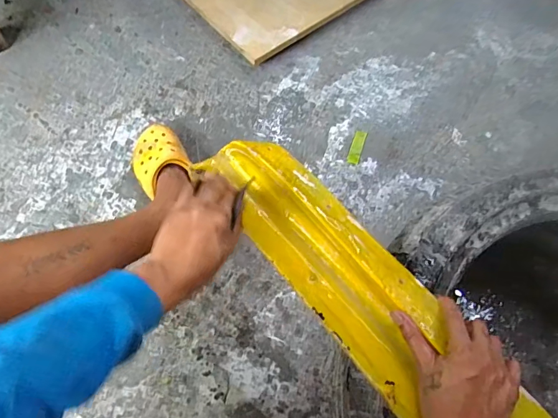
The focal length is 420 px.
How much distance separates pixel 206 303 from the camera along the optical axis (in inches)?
29.26

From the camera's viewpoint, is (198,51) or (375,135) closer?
(375,135)

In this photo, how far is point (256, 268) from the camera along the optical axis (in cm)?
76.8

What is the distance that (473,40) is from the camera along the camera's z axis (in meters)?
1.065

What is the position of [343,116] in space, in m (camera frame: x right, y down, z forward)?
(0.145, -0.209, 0.933)

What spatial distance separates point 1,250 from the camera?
0.489 metres

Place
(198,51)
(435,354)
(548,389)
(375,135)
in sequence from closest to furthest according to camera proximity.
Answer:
1. (435,354)
2. (548,389)
3. (375,135)
4. (198,51)

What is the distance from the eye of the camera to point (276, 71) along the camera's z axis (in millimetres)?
985

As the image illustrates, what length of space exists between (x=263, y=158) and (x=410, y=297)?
0.250m

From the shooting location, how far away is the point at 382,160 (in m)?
0.883

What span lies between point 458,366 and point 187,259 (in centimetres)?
29.1

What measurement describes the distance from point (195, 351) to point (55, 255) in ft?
0.976

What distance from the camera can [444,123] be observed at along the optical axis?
0.932m

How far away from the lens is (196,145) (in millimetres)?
882

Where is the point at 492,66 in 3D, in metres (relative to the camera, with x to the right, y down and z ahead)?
(0.531, -0.353, 1.031)

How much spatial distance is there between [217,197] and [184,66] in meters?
0.607

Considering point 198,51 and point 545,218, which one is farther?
point 198,51

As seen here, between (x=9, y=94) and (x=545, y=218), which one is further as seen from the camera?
(x=9, y=94)

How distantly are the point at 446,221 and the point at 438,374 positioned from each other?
21.5 centimetres

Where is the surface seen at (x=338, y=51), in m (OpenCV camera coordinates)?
(0.145, -0.386, 1.015)

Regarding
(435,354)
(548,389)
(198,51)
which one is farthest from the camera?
(198,51)

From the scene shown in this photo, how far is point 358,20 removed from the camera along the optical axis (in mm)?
1067

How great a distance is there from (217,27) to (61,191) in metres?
0.533
